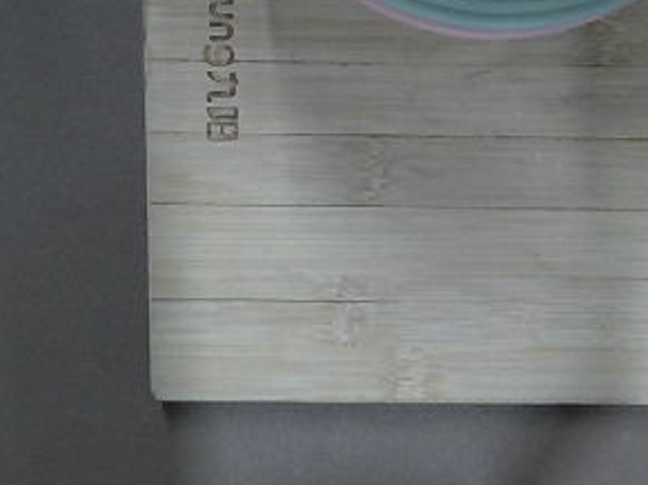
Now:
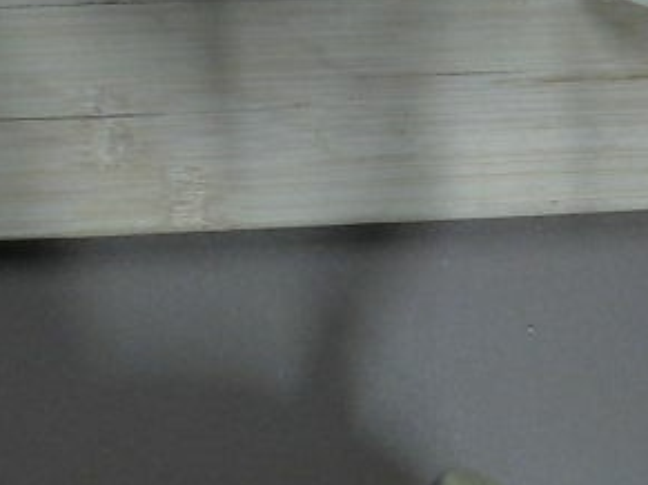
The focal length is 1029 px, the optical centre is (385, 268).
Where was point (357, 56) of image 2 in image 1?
[569, 261]
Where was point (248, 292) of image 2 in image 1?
[449, 455]
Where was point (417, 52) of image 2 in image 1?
[622, 259]
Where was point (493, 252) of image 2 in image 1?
out of view
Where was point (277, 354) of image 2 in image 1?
out of view
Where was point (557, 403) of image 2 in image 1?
out of view
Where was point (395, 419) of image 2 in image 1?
out of view
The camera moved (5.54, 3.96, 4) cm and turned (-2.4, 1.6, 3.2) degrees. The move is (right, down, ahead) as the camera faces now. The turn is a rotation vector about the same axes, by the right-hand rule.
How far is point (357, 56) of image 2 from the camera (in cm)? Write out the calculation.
Match in image 1: (569, 261)
Lens distortion: small
With the camera's turn undone = (569, 261) rotated by (2.4, -1.6, -3.2) degrees = (538, 209)
Disparity in x = 538 - 357 = 181 px
Pixels from centre = 538 - 385 = 153 px
Depth = (focal length * move right - pixels from centre * move ahead) / disparity = (1029 * 5.54 - 153 * 4) / 181 = (5700.66 - 612) / 181 = 5088.66 / 181 = 28.1 cm
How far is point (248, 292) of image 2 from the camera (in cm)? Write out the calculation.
Match in image 1: (449, 455)
Lens distortion: small
With the camera's turn undone = (449, 455) rotated by (2.4, -1.6, -3.2) degrees = (429, 408)
Disparity in x = 429 - 248 = 181 px
Pixels from centre = 429 - 385 = 44 px
Depth = (focal length * move right - pixels from centre * move ahead) / disparity = (1029 * 5.54 - 44 * 4) / 181 = (5700.66 - 176) / 181 = 5524.66 / 181 = 30.5 cm
